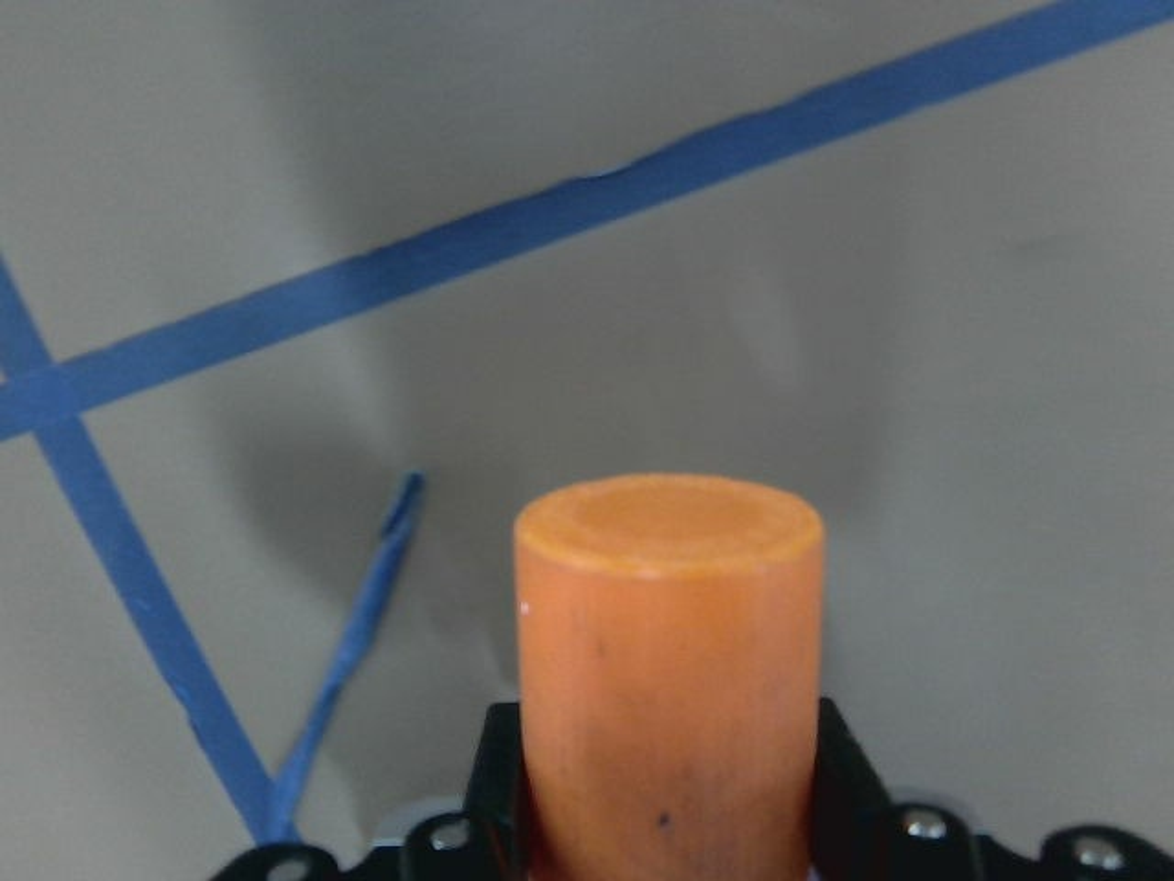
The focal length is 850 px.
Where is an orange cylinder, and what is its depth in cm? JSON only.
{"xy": [670, 588], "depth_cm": 10.6}
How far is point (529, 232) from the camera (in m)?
0.181
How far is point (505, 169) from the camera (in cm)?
17.8
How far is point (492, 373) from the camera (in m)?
0.188
